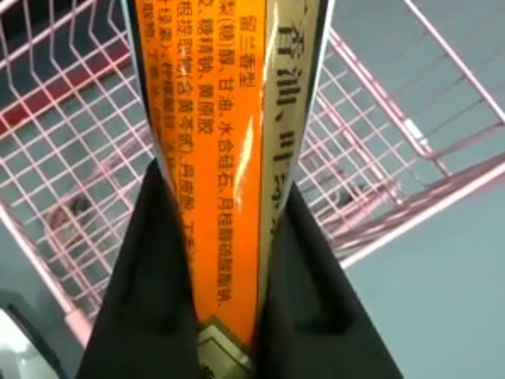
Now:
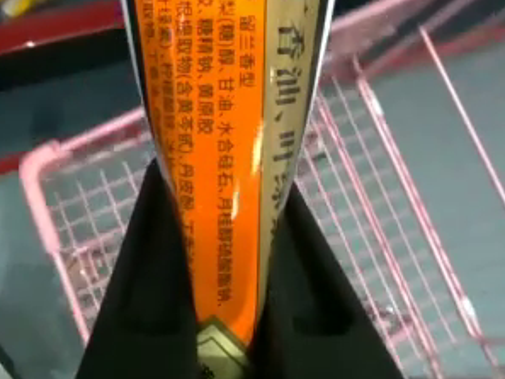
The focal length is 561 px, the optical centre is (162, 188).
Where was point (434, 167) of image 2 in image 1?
[388, 39]
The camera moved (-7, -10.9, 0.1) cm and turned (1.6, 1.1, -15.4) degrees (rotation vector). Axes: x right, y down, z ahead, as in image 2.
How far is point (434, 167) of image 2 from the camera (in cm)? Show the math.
Same point in image 1: (388, 39)
Lens distortion: small
Without the rotation = (388, 39) rotated by (-1.6, -1.1, 15.4) degrees = (403, 119)
Shift in y = 119 - 167 = -48 px
Pixels from centre = 119 - 188 = -69 px
Depth = (focal length * move down - pixels from centre * move ahead) / shift = (561 * (-10.9) - (-69) * 0.1) / (-48) = (-6114.9 - (-6.9)) / (-48) = -6108 / (-48) = 127.2 cm
